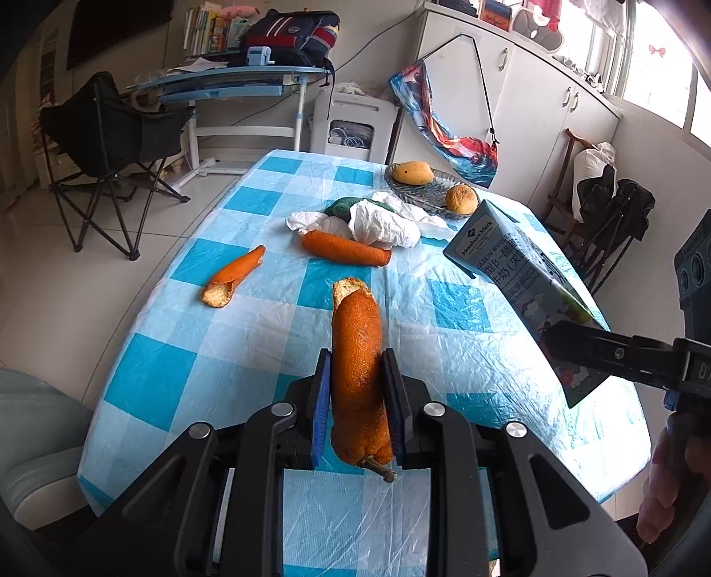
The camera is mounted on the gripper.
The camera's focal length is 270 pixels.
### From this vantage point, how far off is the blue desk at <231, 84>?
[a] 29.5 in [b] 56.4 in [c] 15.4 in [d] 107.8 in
a

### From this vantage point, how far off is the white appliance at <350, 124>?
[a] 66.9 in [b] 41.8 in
b

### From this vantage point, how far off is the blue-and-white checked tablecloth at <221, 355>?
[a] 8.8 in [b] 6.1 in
b

